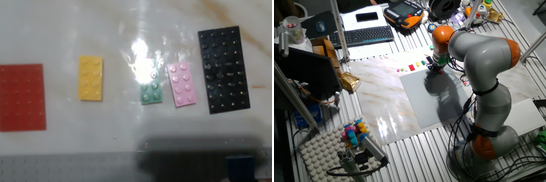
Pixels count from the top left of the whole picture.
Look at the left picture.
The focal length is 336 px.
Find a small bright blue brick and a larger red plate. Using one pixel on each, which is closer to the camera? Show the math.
Small bright blue brick: at (239, 169), depth ≈ 19.6 cm
Larger red plate: at (21, 97), depth ≈ 24.3 cm
Comparison: 19.6 < 24.3
Closer to the camera: small bright blue brick
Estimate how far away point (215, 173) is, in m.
0.260
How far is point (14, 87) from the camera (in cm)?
24.2
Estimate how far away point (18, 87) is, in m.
0.242
